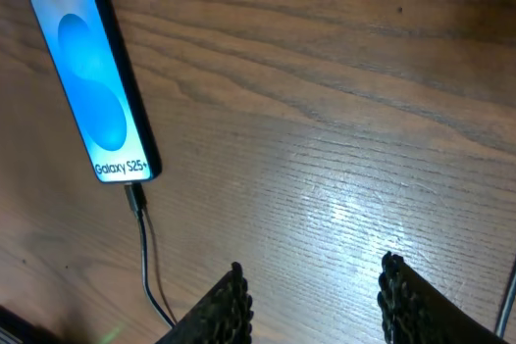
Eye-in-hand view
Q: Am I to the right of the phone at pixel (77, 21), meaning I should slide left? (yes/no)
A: yes
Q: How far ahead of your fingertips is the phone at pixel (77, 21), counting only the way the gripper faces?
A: That'd be 18.1 centimetres.
